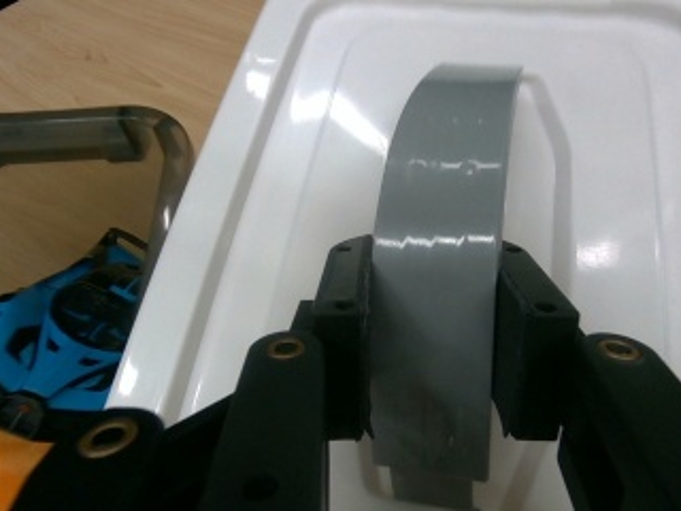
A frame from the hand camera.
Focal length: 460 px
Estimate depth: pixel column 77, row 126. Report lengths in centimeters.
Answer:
23.3 centimeters
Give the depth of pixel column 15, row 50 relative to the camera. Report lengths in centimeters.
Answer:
48.0 centimeters
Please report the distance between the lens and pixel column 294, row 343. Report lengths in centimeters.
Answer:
7.2 centimeters
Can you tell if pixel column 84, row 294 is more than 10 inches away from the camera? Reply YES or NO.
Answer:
NO
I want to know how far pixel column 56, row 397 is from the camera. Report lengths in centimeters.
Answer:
16.8 centimeters
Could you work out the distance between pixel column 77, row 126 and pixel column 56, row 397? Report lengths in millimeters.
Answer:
132 millimeters
